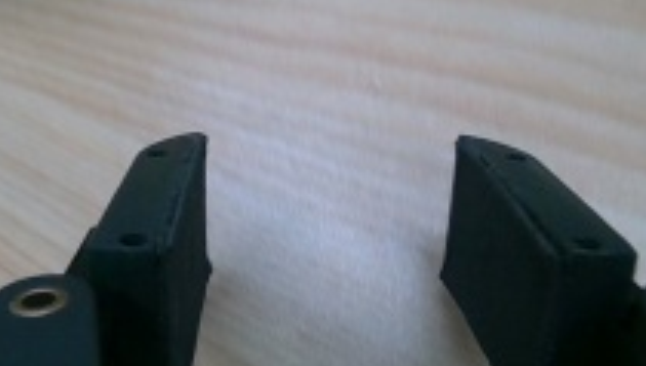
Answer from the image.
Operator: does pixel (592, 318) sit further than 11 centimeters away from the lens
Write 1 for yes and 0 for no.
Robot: 0
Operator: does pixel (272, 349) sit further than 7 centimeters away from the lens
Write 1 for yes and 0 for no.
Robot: 1
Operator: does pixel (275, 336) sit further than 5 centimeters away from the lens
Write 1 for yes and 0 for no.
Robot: 1
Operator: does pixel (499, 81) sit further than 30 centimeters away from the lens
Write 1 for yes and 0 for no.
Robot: 0
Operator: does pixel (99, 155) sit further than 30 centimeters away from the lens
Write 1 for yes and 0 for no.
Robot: 0
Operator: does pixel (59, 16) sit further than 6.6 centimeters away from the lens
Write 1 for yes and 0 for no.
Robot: 1
